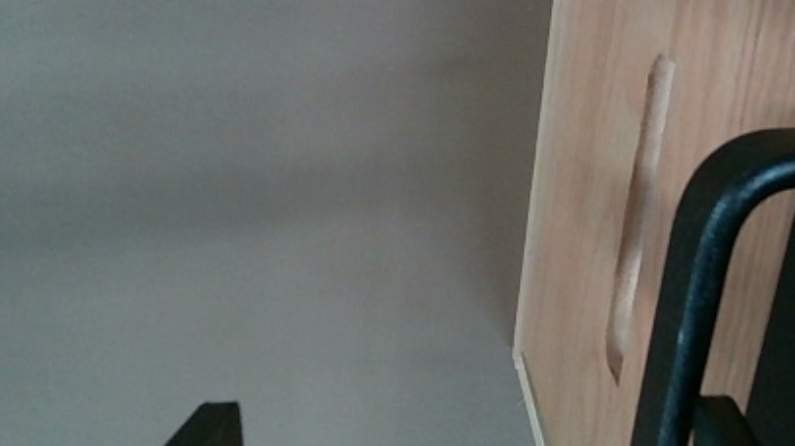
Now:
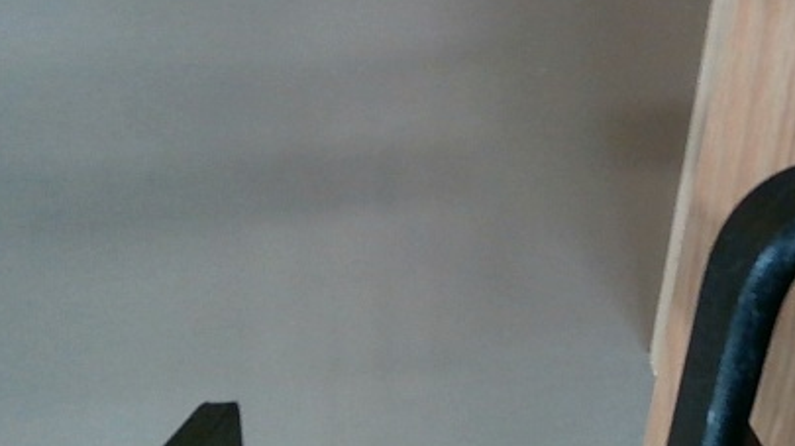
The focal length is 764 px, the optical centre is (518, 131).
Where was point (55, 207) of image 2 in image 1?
out of view
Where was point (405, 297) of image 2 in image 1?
[266, 295]
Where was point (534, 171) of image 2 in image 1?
[389, 169]
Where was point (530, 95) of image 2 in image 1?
[381, 94]
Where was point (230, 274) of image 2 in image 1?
[85, 273]
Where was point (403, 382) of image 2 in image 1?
[268, 380]
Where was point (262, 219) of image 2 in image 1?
[115, 217]
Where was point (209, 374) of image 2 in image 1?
[66, 376]
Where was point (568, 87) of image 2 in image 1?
[417, 86]
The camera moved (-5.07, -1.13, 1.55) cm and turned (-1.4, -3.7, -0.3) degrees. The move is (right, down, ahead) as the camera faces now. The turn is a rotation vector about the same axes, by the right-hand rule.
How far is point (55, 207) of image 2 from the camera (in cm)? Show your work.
In image 1: out of view, so can't triangulate
Estimated depth ≈ 37.1 cm
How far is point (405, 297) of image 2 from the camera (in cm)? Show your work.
In image 1: (266, 295)
Lens distortion: small
Corrected for the turn = (266, 295) rotated by (1.4, 3.7, 0.3) degrees = (320, 272)
Parallax in x = 320 - 405 = -85 px
Pixels from centre = 320 - 518 = -198 px
Depth = (focal length * move right - pixels from centre * move ahead) / parallax = (764 * (-5.07) - (-198) * 1.55) / (-85) = (-3873.48 - (-306.9)) / (-85) = -3566.58 / (-85) = 42.0 cm
